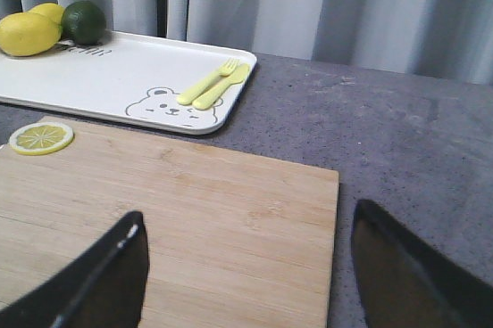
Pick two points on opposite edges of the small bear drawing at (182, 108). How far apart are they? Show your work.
True size: about 10.3 cm
Opposite edges: (140, 100), (216, 115)
Apparent size = sqrt((216 - 140)^2 + (115 - 100)^2) = 77 px
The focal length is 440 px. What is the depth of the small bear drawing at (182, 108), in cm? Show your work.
Depth = focal length * true size / apparent size = 440 * 10.3 / 77 = 58.9 cm
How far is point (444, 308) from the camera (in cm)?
6.7
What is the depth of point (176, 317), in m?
0.28
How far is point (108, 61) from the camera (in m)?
0.67
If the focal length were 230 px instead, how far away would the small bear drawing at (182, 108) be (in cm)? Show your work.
Depth = focal length * true size / apparent size = 230 * 10.3 / 77 = 30.8 cm
